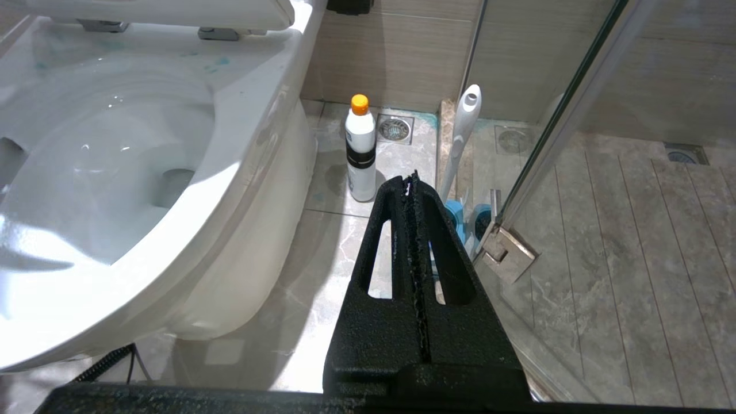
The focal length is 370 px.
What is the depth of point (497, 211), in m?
0.470
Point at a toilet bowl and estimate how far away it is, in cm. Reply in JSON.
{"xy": [230, 132], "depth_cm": 46.5}
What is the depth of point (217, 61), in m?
0.536
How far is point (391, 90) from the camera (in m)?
1.010
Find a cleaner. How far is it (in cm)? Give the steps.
Position in the image: (360, 150)
Opposite edges: (346, 148), (375, 147)
Apparent size = sqrt((375 - 346)**2 + (148 - 147)**2) = 29 px
Real size ~ 5.9 cm
Distance from the camera = focal length * real size / apparent size = 370 * 5.9 / 29 = 75.3 cm
